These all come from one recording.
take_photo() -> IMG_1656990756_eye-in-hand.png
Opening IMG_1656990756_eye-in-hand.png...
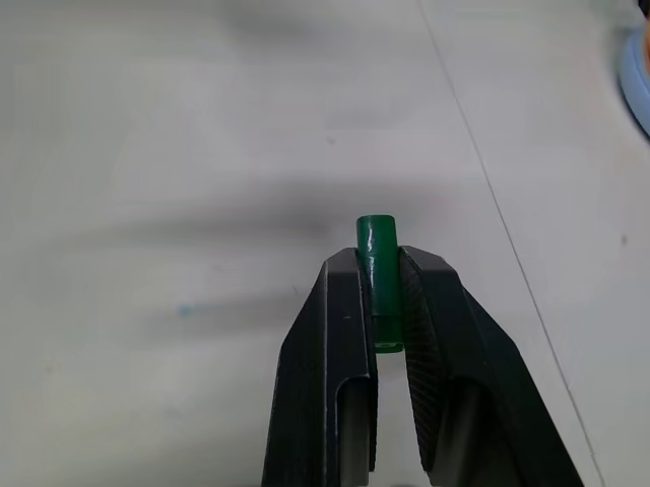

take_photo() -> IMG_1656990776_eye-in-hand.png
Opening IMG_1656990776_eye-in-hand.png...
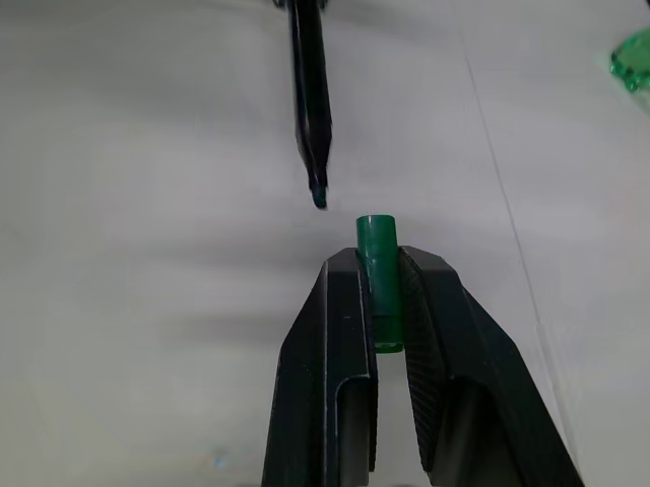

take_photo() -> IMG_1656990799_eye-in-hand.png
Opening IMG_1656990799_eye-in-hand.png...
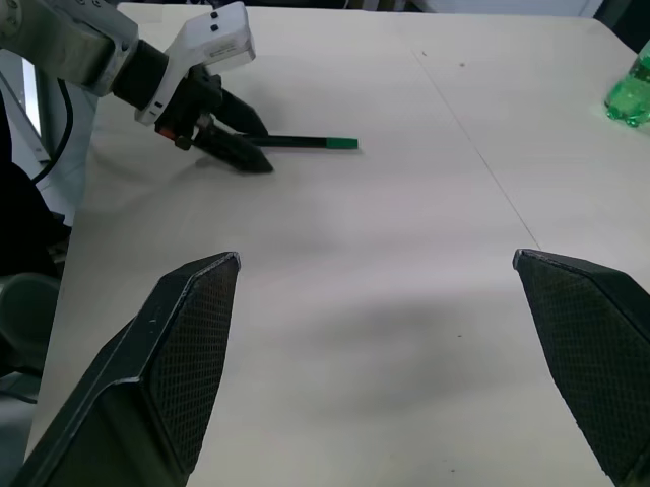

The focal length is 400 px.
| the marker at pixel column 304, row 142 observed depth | 0.39 m |
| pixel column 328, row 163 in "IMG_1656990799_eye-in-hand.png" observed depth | 0.39 m |
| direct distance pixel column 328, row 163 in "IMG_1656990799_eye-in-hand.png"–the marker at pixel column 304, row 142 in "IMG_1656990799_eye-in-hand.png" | 0.03 m |
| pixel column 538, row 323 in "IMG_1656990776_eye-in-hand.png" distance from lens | 0.26 m |
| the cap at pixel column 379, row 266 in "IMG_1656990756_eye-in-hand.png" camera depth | 0.09 m |
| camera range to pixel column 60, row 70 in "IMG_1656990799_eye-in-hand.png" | 0.27 m |
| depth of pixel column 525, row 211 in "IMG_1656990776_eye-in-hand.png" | 0.29 m |
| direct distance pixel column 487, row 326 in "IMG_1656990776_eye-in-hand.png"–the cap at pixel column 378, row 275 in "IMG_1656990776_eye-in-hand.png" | 0.03 m |
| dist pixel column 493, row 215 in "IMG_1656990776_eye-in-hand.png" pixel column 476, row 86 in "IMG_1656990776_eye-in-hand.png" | 0.11 m |
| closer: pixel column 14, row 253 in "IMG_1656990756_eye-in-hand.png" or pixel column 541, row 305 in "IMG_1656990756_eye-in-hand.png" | pixel column 14, row 253 in "IMG_1656990756_eye-in-hand.png" |
